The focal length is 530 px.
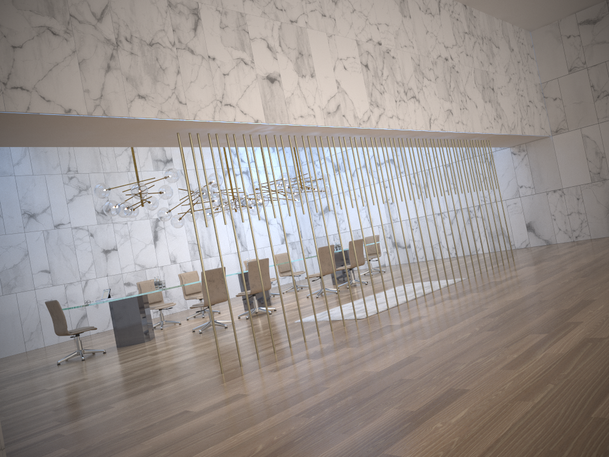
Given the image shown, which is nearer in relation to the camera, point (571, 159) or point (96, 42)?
point (96, 42)

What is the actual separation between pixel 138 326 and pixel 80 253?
4216 millimetres

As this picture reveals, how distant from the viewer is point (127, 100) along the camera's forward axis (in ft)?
15.3

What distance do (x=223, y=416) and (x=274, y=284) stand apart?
40.7 feet

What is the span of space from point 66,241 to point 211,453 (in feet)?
33.4

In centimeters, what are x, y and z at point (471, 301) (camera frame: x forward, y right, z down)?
(664, 210, 92)

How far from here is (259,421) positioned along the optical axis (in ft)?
11.6

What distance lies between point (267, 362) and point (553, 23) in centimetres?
1081

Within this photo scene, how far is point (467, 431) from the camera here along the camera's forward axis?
8.93ft

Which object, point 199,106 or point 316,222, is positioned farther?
point 316,222

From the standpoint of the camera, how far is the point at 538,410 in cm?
281

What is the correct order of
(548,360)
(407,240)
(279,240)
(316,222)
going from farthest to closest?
(316,222), (279,240), (407,240), (548,360)

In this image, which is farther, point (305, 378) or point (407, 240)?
point (407, 240)

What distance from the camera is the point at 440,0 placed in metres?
9.33

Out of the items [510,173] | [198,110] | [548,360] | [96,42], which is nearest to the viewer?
[548,360]

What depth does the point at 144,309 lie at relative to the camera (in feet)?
29.3

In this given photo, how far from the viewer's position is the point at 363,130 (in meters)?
7.26

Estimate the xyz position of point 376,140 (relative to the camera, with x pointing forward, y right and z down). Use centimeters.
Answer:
(828, 113, -139)

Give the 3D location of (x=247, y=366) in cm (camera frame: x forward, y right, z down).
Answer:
(537, -58, 140)

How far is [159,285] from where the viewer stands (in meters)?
9.47

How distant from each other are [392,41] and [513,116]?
418 centimetres

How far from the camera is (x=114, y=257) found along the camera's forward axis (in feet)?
41.7

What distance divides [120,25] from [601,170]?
1075cm
